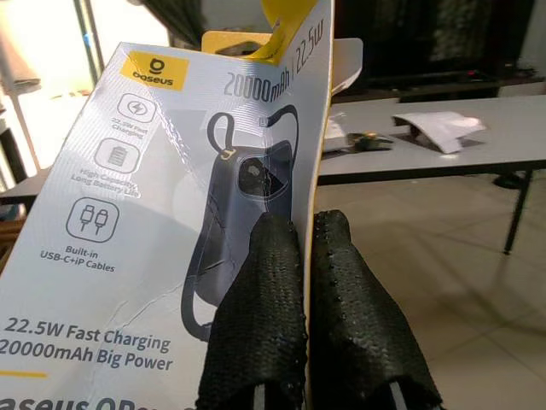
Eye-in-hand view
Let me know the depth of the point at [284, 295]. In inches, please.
Estimated at 2.4 in.
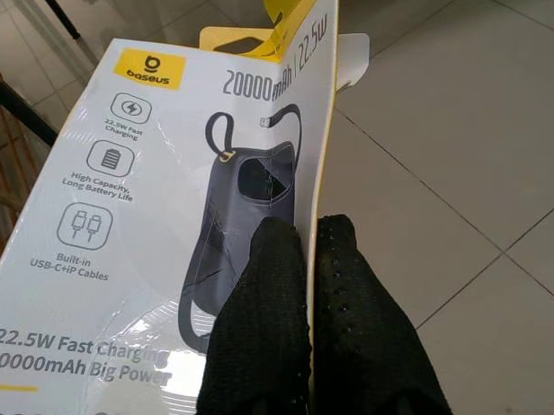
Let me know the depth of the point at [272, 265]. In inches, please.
Estimated at 2.7 in.
